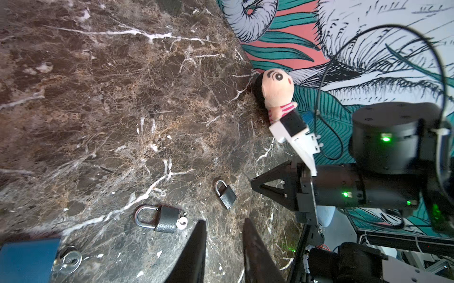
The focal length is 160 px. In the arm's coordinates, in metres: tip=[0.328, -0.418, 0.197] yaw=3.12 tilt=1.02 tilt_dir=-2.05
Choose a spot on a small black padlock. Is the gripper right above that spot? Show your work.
Small black padlock: at (227, 197)
Going straight down, the gripper lands at: (146, 217)
Error right in the image ≈ 0.140 m
Error up in the image ≈ 0.030 m
Image right, in the arm's axes = (cos(yaw), sin(yaw)) = (cos(3.12), sin(3.12)) = (-1.000, 0.022)
Image up, in the arm's axes = (-sin(yaw), cos(yaw)) = (-0.022, -1.000)
Move = error right × image right + error up × image up = 0.140 × (-1.000, 0.022) + 0.030 × (-0.022, -1.000) = (-0.141, -0.027) m
Target = tip + move = (0.328, -0.418) + (-0.141, -0.027) = (0.187, -0.445) m
Distance to move = √((-0.141)² + (-0.027)²) = 0.144 m
Lined up (within 0.02 m)? 0.144 ≥ 0.02, so no
